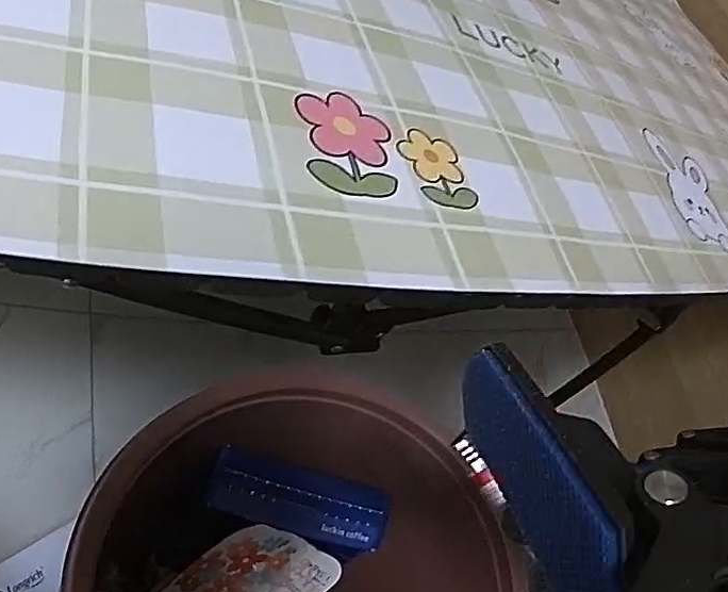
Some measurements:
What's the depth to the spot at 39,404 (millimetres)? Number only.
591
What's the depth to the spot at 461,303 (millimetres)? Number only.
241
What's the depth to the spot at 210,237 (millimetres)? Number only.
187
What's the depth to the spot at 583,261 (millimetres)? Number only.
284
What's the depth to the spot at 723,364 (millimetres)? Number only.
853
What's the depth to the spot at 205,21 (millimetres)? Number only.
244
